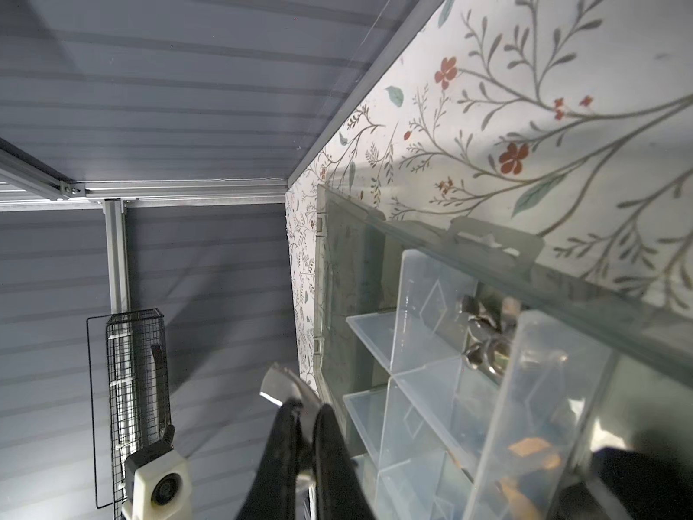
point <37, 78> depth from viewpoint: 24 cm
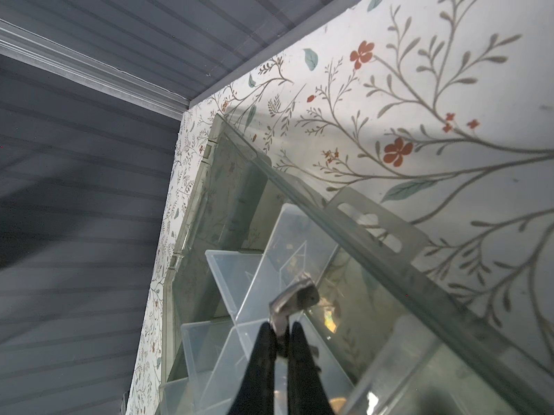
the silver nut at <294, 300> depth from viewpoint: 10 cm
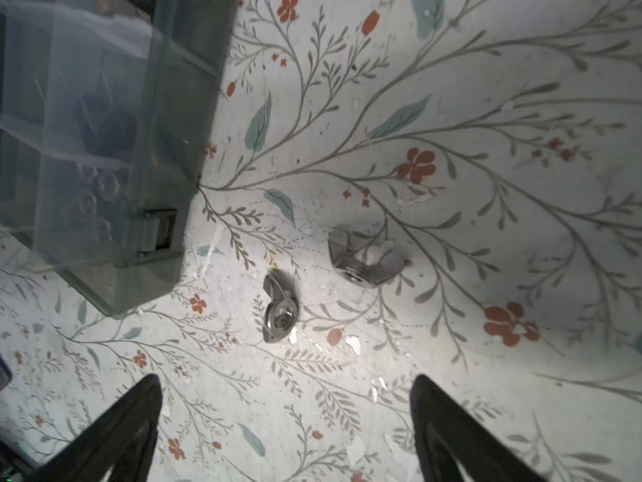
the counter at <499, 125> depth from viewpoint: 12 cm
